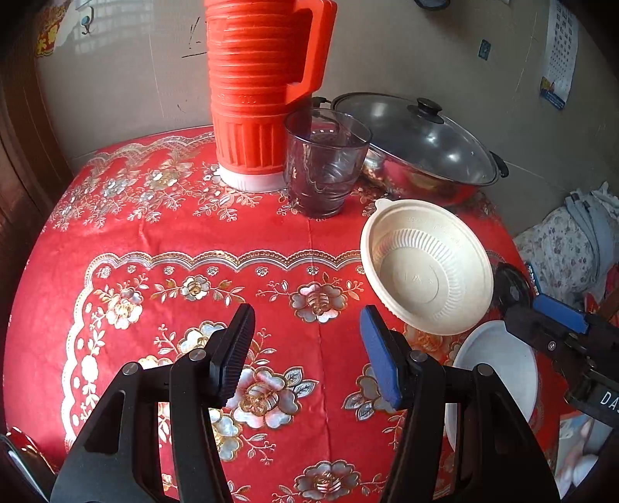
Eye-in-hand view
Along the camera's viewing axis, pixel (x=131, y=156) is 0.34 m out.
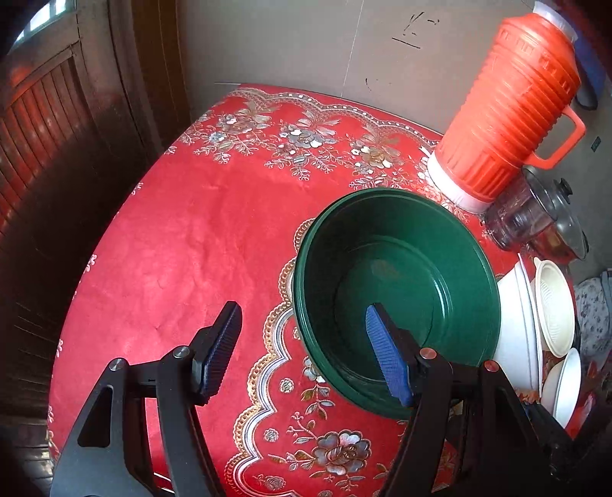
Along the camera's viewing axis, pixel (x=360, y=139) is 0.32 m out.
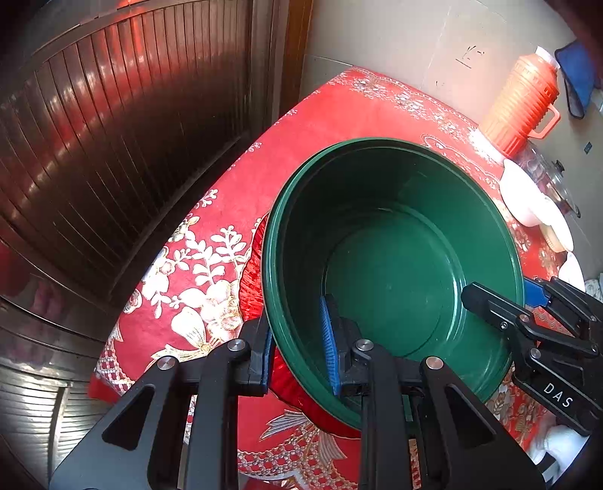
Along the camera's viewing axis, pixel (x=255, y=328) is 0.09 m out.
